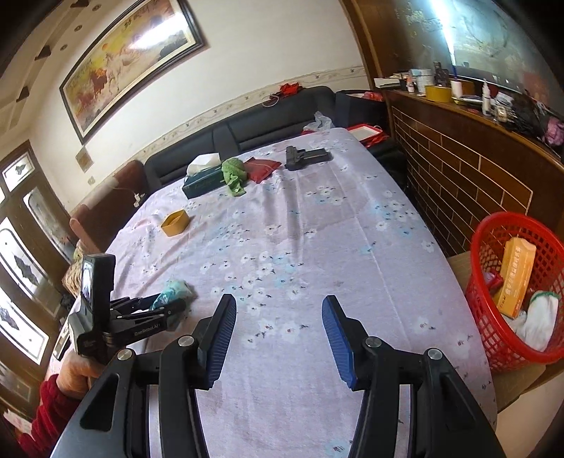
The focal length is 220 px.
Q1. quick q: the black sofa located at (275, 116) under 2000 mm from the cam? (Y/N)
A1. Y

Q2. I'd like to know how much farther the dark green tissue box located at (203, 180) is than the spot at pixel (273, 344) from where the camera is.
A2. 365 mm.

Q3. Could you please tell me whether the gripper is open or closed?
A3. The gripper is open, with its black fingers spread apart.

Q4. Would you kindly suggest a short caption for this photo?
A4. Robot gripper above a floral tablecloth

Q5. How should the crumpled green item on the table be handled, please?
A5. Grasp it gently by a raised fold and lift it slowly, taking care not to pull the tablecloth along with it.

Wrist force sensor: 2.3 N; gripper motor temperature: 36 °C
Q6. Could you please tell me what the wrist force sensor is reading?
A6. 2.3 N

